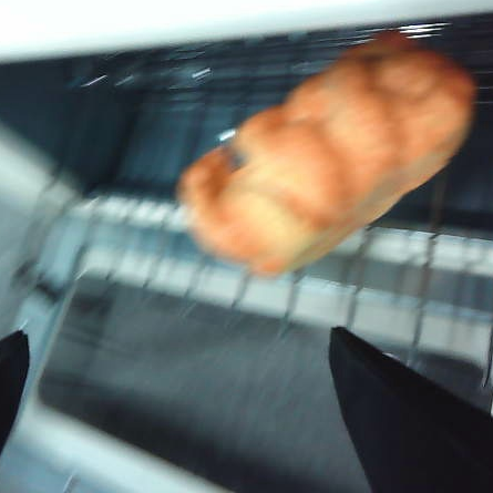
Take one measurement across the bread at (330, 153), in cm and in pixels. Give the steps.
Actual size ~ 5.7 cm
Edge pixels: (289, 94), (376, 219)
Apparent size = sqrt((376 - 289)**2 + (219 - 94)**2) = 152 px
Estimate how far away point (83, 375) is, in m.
0.325
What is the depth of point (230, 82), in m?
0.326
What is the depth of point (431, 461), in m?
0.081
